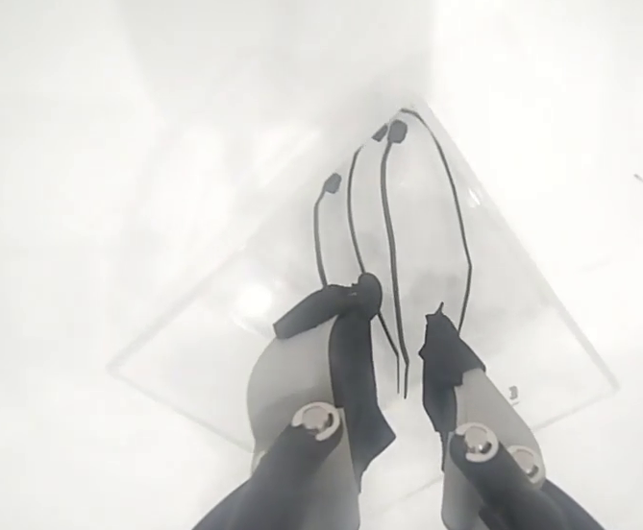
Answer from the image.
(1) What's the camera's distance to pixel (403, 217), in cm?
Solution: 13.1 centimetres
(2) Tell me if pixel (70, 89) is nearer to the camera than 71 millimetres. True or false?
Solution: false
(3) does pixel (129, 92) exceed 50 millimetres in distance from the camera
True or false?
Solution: true
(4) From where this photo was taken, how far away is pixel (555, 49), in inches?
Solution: 4.2 inches
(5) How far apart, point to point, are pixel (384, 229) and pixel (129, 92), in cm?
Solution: 7.3 centimetres
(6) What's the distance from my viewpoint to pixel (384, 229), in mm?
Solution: 134 millimetres
